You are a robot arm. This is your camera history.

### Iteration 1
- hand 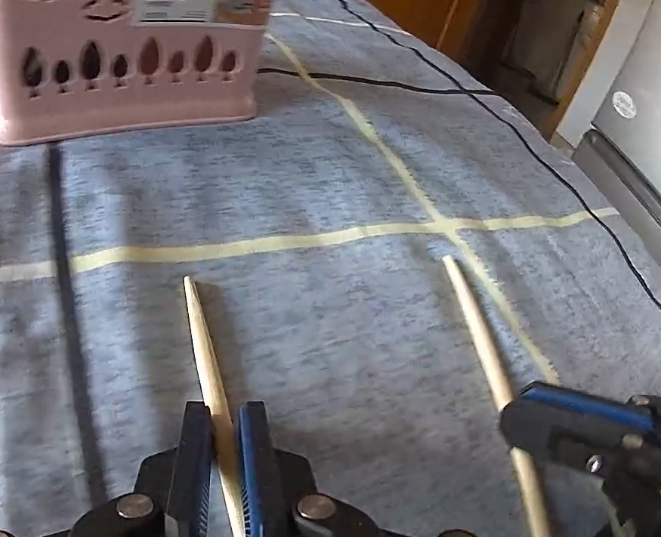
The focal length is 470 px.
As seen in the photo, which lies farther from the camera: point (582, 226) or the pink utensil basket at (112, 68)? point (582, 226)
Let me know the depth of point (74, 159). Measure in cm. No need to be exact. 18 cm
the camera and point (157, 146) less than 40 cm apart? yes

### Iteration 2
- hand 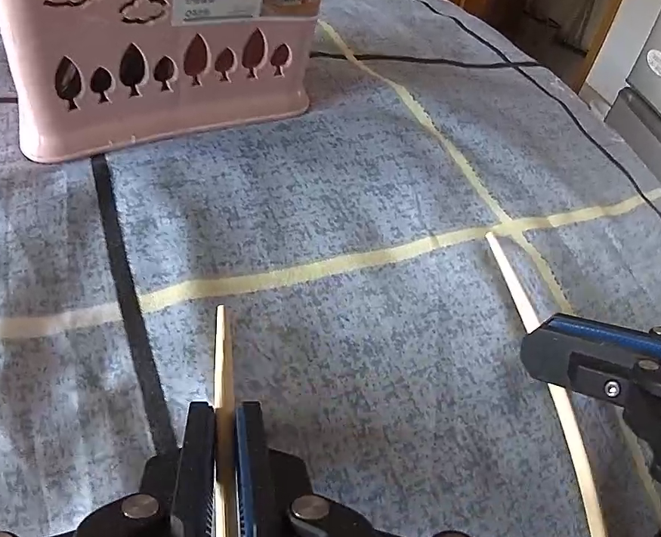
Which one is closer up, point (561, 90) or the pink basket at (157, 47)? the pink basket at (157, 47)

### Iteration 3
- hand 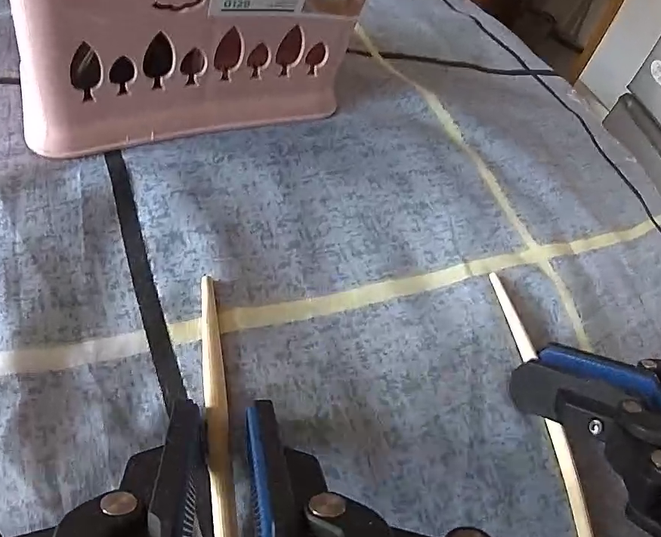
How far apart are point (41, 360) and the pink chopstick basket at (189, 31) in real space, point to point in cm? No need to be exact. 12 cm
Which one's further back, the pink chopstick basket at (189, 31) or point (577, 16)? point (577, 16)
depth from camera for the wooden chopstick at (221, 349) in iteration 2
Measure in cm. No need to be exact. 13 cm
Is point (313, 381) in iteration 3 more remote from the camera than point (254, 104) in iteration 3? no

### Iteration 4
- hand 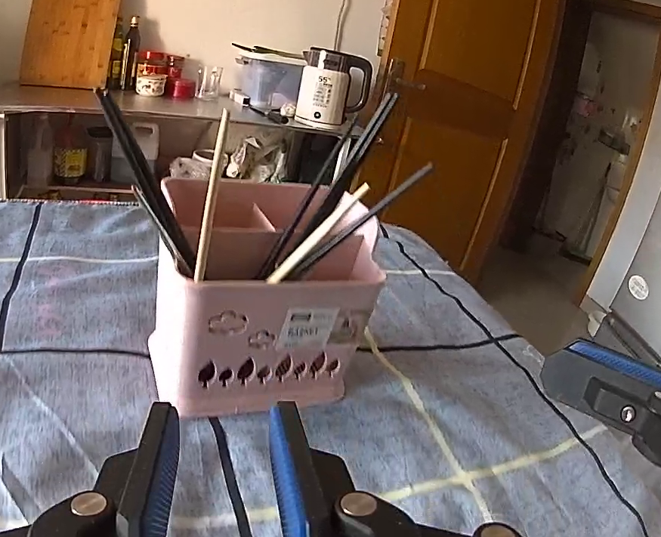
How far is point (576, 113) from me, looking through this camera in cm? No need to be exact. 313 cm
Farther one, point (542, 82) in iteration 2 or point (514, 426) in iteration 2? point (542, 82) in iteration 2
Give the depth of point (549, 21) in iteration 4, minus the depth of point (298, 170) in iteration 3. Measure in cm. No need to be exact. 140 cm
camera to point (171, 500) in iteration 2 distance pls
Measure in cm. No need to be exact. 8 cm
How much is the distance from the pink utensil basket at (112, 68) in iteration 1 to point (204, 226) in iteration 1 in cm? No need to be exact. 9 cm
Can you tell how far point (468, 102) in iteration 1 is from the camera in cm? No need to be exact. 37 cm
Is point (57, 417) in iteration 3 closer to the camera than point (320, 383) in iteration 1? yes
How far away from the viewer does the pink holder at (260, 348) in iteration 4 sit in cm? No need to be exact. 30 cm
